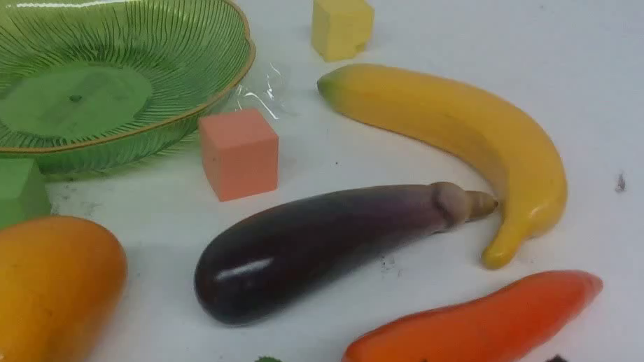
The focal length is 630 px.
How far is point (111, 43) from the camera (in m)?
0.488
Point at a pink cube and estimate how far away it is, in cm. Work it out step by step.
Position in the image: (240, 141)
Opposite edges: (233, 112), (249, 195)
Size in the image = √((249 − 233)² + (195 − 112)²) = 85 px
True size ≈ 4.6 cm
Distance = focal length × true size ÷ size in the image = 630 × 4.6 ÷ 85 = 34.1 cm
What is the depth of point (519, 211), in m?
0.309
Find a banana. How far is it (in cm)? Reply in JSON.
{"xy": [414, 103], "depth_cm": 37.4}
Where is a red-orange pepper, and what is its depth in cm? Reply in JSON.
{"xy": [473, 335], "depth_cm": 23.9}
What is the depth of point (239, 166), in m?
0.343
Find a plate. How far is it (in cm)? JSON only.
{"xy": [72, 82], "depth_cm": 46.1}
